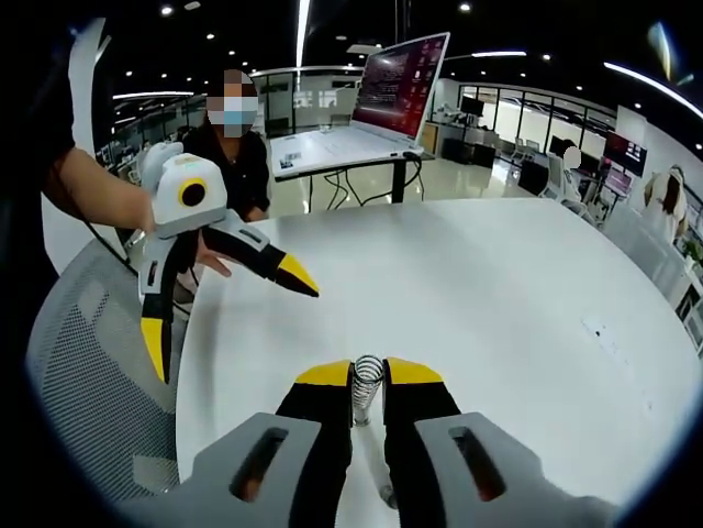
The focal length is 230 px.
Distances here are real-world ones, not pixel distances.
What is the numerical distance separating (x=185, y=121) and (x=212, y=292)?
605.2 centimetres

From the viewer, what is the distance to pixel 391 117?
1.363ft

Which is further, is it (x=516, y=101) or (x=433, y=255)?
(x=516, y=101)

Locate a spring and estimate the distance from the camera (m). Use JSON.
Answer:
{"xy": [368, 380], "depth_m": 0.111}

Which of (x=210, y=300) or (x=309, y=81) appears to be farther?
(x=309, y=81)

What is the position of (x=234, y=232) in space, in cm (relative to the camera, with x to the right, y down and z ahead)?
(-12.6, -2.9, 20.7)

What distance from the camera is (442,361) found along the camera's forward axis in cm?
22.6

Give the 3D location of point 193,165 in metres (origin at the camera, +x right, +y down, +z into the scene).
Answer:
(-0.139, -0.080, 0.145)

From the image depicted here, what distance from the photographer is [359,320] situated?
27.4 centimetres

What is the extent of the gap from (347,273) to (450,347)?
0.180 meters

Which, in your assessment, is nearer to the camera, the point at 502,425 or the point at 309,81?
the point at 502,425

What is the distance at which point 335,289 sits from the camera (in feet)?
1.036

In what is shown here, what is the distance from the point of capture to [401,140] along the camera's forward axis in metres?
0.395

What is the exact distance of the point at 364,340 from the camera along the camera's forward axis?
25.1 cm

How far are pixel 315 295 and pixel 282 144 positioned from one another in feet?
1.385

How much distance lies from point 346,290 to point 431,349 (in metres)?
0.136

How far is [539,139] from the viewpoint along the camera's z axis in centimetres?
356.6

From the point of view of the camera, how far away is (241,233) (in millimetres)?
211
